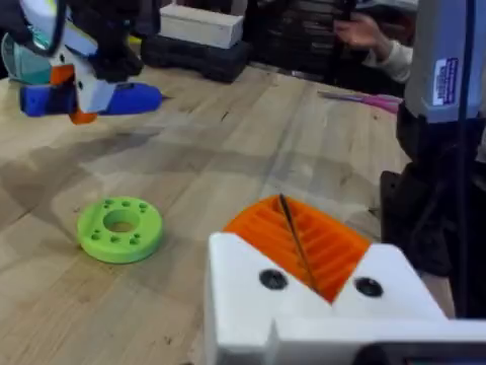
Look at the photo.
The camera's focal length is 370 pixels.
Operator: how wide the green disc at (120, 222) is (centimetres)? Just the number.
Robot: 8.4
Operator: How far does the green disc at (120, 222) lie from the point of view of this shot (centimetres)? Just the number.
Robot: 40.4
